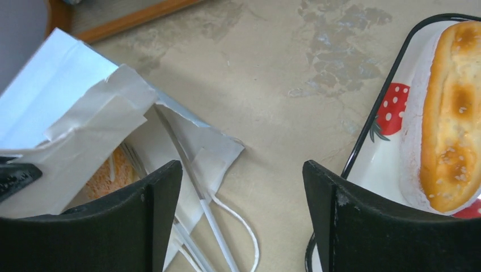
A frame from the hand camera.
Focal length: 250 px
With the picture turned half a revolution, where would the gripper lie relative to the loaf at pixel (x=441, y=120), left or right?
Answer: right
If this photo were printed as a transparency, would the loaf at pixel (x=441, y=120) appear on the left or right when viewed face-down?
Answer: left
